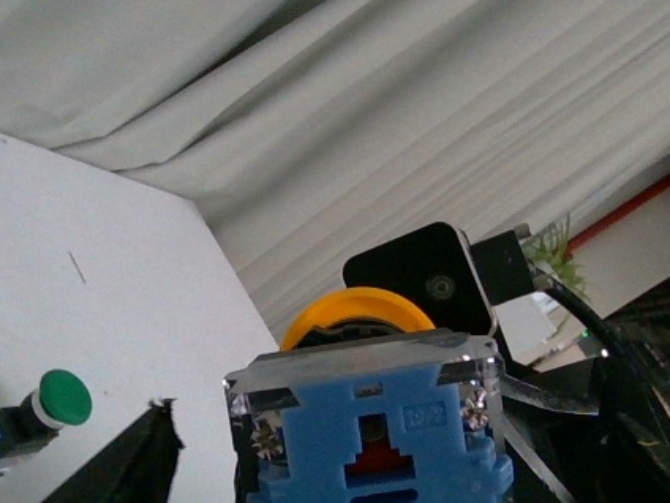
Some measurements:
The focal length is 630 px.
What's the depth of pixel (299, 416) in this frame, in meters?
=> 0.080
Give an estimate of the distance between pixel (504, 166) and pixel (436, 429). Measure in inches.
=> 56.2
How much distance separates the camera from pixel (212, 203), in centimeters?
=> 97.5
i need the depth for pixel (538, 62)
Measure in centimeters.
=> 104.6
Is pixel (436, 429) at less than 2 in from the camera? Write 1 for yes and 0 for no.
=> 0
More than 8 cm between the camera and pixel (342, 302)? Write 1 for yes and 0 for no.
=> 1
